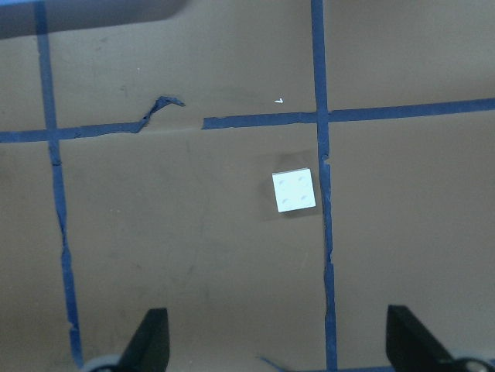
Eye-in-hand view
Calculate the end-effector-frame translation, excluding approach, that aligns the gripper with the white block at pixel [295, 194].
28 mm to the right, 34 mm up
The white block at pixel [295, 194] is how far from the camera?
312 mm
